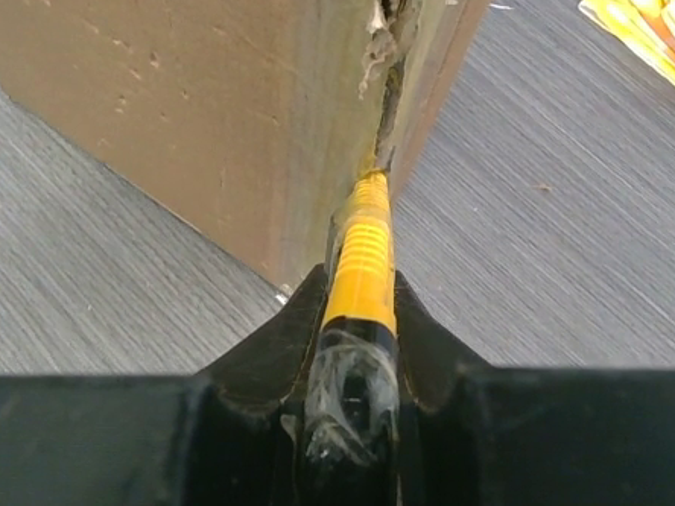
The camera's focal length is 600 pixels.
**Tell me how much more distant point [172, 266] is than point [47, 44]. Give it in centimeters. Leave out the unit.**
6.5

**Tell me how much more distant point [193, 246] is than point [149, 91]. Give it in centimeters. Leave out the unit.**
8.9

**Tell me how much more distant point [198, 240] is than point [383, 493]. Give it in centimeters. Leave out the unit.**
20.2

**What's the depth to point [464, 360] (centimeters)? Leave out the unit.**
8.8

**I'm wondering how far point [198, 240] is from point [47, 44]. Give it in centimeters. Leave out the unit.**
10.4

